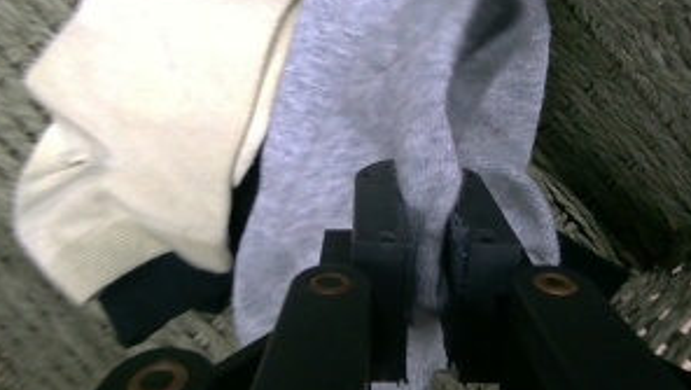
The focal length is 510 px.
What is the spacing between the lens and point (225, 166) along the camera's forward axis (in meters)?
0.14

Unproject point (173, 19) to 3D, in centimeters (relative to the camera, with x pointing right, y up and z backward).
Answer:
(-4.9, 5.0, -14.5)

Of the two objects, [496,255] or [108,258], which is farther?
[108,258]

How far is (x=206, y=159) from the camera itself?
145 millimetres

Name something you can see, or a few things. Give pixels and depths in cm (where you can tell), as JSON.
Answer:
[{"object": "cream sock", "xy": [155, 115], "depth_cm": 15.0}, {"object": "dark sock", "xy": [155, 290], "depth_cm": 16.8}, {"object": "grey sock", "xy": [400, 68]}]

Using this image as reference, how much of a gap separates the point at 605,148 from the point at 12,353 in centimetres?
23.6

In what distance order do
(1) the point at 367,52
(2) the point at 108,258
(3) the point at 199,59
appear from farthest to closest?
(2) the point at 108,258
(3) the point at 199,59
(1) the point at 367,52

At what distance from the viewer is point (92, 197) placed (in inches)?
6.27

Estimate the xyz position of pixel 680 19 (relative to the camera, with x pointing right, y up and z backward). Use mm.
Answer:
(86, 45, -124)

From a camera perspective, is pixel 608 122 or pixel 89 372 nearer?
pixel 608 122

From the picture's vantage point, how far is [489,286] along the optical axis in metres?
0.08

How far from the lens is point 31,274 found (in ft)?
0.65

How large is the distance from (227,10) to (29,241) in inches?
3.93

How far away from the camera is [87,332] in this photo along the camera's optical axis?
0.657 ft

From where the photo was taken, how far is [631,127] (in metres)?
0.17

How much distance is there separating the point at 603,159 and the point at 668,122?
0.02 meters

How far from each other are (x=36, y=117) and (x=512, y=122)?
16.7cm

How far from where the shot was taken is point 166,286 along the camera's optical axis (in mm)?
168
